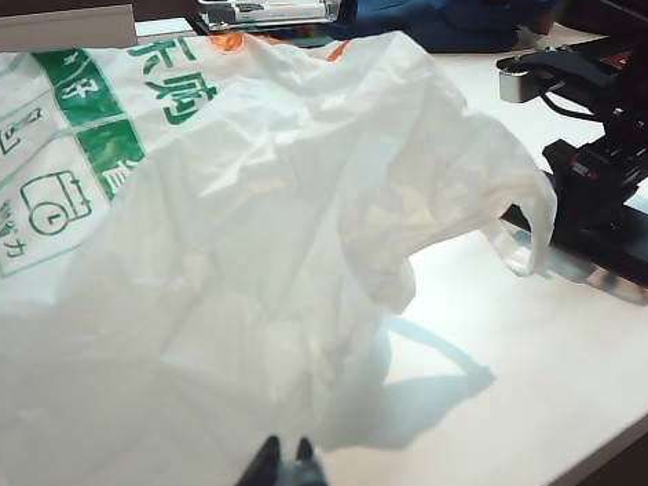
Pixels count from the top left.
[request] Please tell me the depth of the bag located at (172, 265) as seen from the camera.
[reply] 22.5 cm.
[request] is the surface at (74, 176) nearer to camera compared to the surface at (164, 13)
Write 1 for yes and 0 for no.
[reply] 1
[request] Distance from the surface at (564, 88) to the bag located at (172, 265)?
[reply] 33.2 cm.
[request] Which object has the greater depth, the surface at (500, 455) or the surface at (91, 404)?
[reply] The surface at (500, 455).
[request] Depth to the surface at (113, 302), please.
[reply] 21.0 cm.
